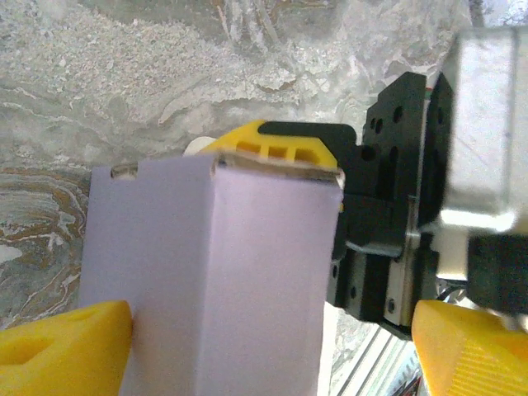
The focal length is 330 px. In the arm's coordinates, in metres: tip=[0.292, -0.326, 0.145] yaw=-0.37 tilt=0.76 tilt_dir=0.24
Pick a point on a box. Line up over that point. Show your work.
Box: pixel (213, 242)
Where the gripper would land: (272, 320)
Error right in the picture ≈ -0.027 m
Error up in the picture ≈ 0.027 m
Picture right, in the arm's axes = (cos(yaw), sin(yaw)) = (cos(-0.37), sin(-0.37)) = (0.932, -0.362)
Picture up, in the arm's axes = (-sin(yaw), cos(yaw)) = (0.362, 0.932)
Move = error right * picture right + error up * picture up = -0.027 * (0.932, -0.362) + 0.027 * (0.362, 0.932) = (-0.015, 0.035) m
Target = tip + move = (0.292, -0.326) + (-0.015, 0.035) = (0.277, -0.291) m
Length of the move = sqrt((-0.015)^2 + 0.035^2) = 0.038 m
Lined up to begin with (within 0.02 m)? 0.038 >= 0.02, so no
